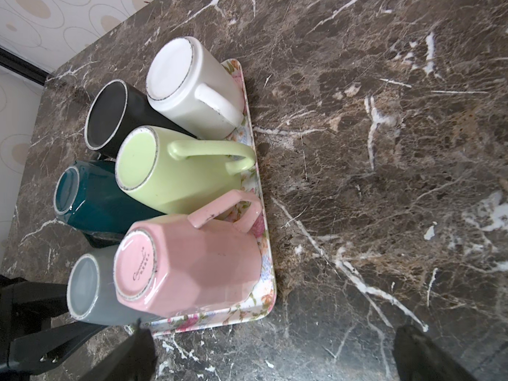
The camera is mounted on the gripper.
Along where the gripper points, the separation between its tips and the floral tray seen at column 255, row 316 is 10.0cm.
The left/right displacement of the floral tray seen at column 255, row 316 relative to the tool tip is 2.0cm left.
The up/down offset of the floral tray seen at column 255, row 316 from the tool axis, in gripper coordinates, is 10.8cm down.
